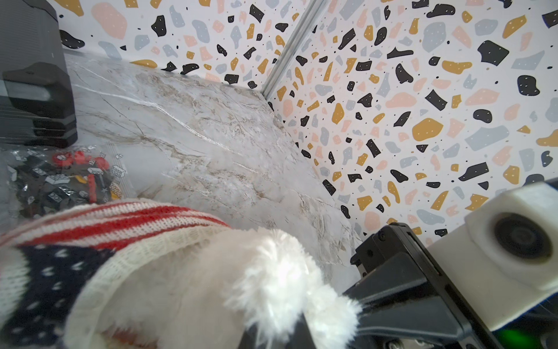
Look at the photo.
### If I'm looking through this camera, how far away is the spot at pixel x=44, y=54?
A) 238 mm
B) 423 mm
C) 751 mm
A) 238 mm

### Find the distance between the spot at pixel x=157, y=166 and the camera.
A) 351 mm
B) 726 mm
A) 351 mm

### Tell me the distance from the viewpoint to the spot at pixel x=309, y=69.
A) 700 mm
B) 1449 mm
A) 700 mm

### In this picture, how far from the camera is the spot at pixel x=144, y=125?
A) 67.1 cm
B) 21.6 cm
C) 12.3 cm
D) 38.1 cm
D) 38.1 cm

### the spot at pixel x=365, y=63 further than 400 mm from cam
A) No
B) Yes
B) Yes

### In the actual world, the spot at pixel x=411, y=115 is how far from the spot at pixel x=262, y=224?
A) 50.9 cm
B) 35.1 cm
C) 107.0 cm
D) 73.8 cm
A) 50.9 cm

